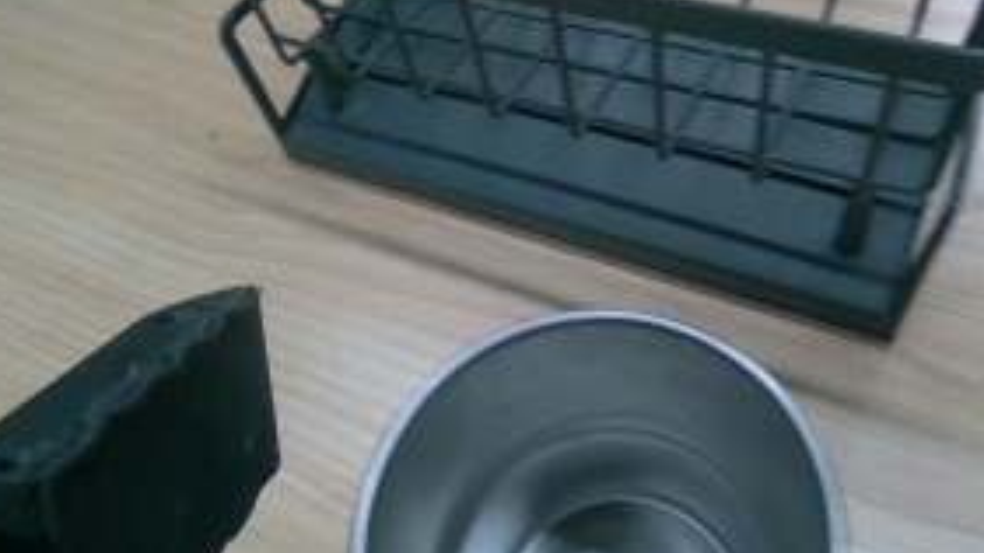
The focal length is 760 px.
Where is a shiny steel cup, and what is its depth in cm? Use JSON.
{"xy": [604, 533], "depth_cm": 19.3}
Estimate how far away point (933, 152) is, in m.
0.226
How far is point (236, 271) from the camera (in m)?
0.270
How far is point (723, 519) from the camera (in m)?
0.179
